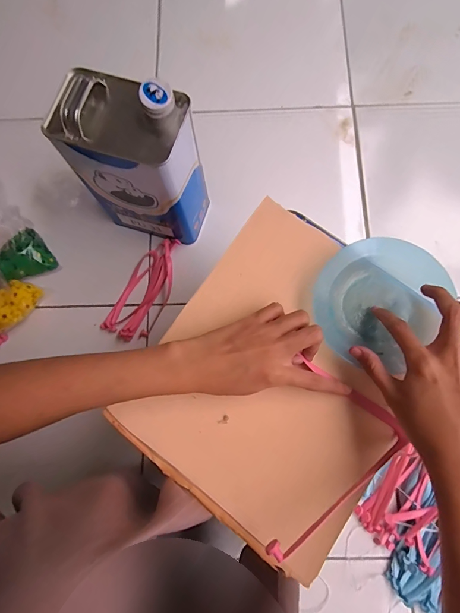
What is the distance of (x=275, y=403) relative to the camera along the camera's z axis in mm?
331

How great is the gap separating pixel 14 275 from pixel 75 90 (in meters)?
0.339

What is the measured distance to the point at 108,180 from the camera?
1.551 feet

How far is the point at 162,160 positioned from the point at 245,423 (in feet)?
1.019

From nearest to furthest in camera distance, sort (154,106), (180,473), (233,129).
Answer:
(180,473), (154,106), (233,129)

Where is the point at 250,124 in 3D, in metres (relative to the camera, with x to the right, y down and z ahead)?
(0.042, -0.370, 0.698)

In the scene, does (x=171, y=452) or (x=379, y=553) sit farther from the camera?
(x=379, y=553)

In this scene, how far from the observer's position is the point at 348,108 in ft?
2.199

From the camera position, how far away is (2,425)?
0.856 feet

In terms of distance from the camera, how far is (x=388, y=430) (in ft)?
1.053

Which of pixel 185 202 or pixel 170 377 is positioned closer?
pixel 170 377

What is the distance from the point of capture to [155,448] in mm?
327

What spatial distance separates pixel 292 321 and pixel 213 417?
0.121 meters

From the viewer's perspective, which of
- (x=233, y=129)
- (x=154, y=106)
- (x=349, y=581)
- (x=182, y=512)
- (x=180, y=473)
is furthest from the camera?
(x=233, y=129)

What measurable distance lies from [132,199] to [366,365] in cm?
39.8

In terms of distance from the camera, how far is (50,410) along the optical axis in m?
0.277

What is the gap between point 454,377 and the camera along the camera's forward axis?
263 mm

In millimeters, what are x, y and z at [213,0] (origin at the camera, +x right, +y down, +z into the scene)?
(-35, -656, 736)

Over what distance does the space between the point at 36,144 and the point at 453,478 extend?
866mm

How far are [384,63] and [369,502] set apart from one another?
2.645 ft

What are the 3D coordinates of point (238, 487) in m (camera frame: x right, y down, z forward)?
(0.008, 0.167, 0.315)

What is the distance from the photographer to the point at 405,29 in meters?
0.711

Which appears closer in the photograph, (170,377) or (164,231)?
(170,377)
